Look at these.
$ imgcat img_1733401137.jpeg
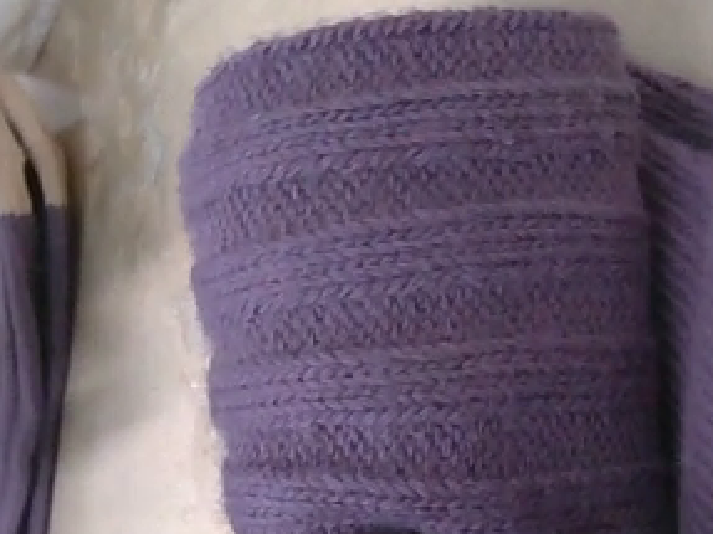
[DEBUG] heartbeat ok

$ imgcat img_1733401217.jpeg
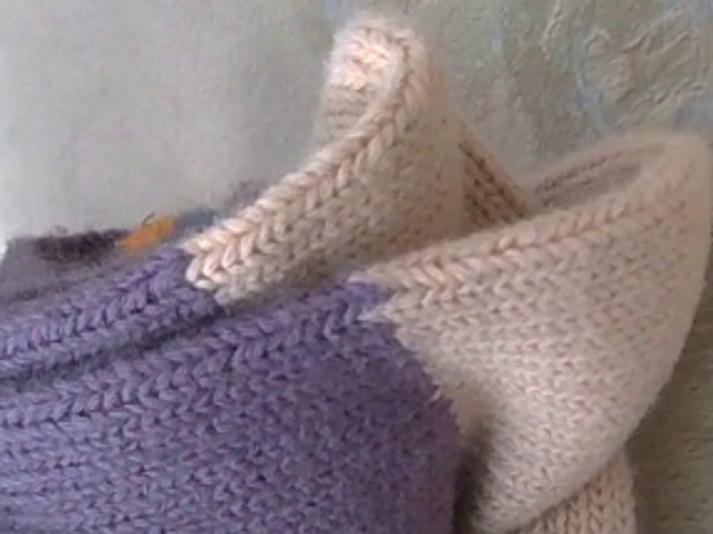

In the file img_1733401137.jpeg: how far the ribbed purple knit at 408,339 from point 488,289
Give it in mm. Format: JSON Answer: {"estimate_mm": 8}
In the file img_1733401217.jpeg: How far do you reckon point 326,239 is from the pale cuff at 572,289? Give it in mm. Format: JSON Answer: {"estimate_mm": 18}
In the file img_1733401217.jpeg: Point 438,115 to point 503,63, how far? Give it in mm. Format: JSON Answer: {"estimate_mm": 31}
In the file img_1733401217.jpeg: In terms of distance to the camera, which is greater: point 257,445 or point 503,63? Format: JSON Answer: {"estimate": "point 503,63"}
